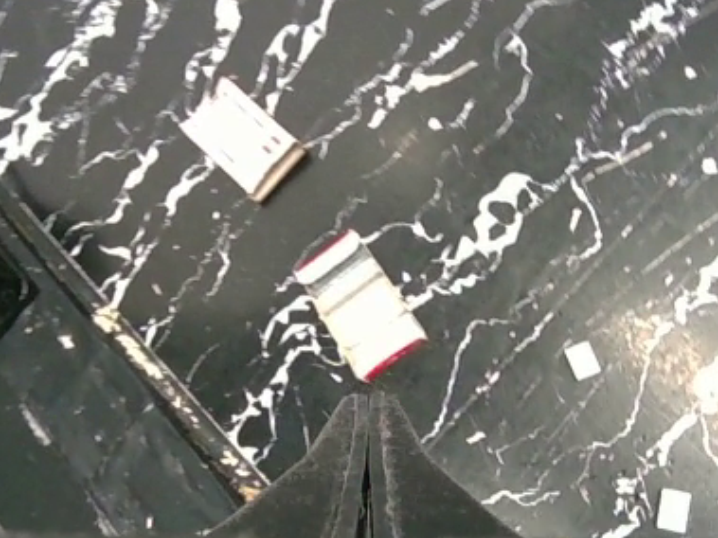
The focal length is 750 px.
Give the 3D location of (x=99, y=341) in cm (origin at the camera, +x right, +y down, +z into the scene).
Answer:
(-15.3, 4.3, 44.0)

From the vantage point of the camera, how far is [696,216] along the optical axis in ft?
1.110

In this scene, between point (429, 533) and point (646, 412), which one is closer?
point (429, 533)

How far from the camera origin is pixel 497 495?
0.336 meters

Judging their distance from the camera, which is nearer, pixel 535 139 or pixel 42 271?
pixel 535 139

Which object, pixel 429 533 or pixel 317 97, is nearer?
pixel 429 533

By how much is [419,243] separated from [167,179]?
0.163 meters

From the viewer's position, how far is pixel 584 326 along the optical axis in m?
0.342

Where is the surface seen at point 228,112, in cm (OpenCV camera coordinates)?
(-7.4, -8.8, 42.9)

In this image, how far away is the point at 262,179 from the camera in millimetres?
412

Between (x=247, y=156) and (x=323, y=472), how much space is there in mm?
334

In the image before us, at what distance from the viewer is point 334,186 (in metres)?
0.407

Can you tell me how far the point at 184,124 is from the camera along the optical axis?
1.438 ft

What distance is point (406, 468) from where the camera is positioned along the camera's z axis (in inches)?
3.97

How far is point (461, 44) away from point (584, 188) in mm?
107

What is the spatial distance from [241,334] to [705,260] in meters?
0.235

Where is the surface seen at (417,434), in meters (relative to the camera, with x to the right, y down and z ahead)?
(0.028, 0.080, 0.356)

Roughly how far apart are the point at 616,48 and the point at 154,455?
32.3 cm

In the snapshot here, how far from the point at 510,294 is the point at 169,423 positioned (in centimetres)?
19.9

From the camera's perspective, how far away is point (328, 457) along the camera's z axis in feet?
0.347

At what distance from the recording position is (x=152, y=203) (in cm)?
44.5

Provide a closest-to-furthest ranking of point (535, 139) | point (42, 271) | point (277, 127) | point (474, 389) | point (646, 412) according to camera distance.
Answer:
point (646, 412) → point (474, 389) → point (535, 139) → point (277, 127) → point (42, 271)

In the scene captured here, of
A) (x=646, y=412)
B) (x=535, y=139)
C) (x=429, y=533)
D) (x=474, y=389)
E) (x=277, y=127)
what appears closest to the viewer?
(x=429, y=533)
